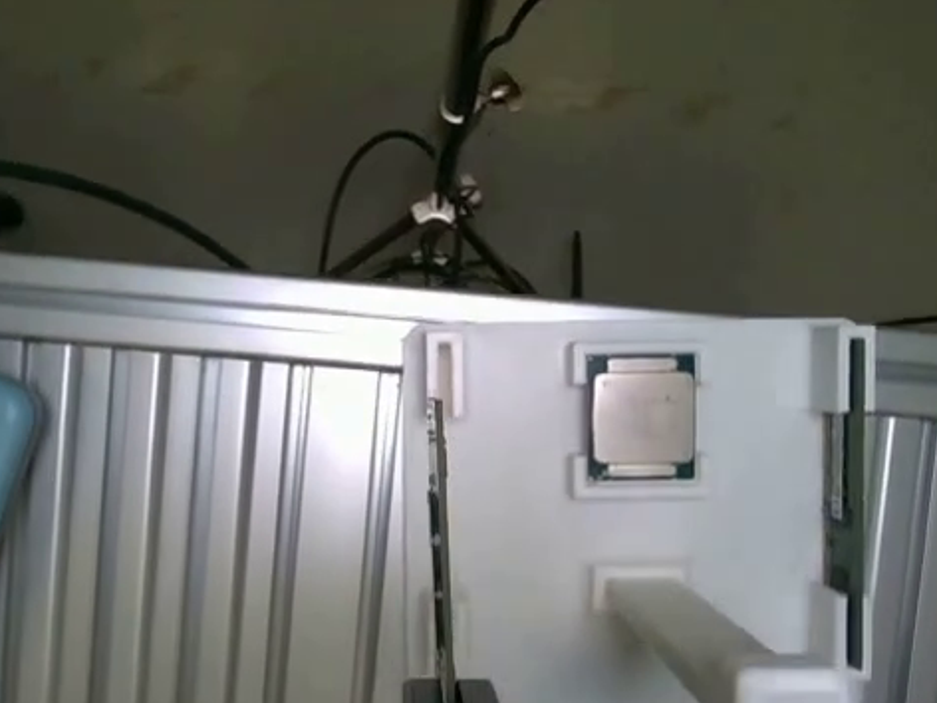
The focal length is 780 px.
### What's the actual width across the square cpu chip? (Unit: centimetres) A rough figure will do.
4 cm

